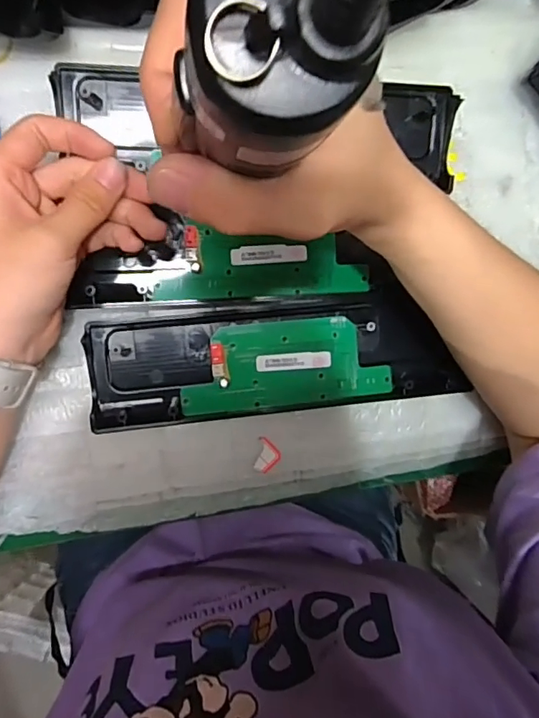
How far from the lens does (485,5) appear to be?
13.72 inches

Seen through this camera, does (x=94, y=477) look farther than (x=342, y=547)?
No

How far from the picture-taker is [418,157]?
0.35 m

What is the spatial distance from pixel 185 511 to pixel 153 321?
12.9 cm

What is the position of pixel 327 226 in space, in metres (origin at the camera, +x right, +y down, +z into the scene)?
(0.019, -0.044, 0.167)

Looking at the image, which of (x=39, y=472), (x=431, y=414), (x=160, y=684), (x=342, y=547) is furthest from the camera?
(x=342, y=547)

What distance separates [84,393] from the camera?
0.32 m

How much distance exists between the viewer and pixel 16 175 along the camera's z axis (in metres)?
0.25

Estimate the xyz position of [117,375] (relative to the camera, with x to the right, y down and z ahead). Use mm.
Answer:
(-96, 10, 323)

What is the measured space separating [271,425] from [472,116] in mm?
251

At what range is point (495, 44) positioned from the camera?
348 mm

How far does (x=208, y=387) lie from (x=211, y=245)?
0.09 m

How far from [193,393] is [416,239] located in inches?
6.72

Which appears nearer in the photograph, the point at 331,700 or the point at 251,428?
the point at 331,700

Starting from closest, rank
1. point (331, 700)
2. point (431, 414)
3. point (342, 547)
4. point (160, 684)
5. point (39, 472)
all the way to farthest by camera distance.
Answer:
1. point (331, 700)
2. point (160, 684)
3. point (39, 472)
4. point (431, 414)
5. point (342, 547)

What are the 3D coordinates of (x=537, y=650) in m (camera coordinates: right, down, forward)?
(0.127, 0.138, 0.241)

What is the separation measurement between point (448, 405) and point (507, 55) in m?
0.24

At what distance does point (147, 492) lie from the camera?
0.34 metres

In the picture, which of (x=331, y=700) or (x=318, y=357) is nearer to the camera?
(x=331, y=700)

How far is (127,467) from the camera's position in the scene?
0.33 m

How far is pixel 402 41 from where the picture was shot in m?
0.34

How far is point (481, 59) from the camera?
0.35 m

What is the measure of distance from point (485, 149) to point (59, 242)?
11.31 inches
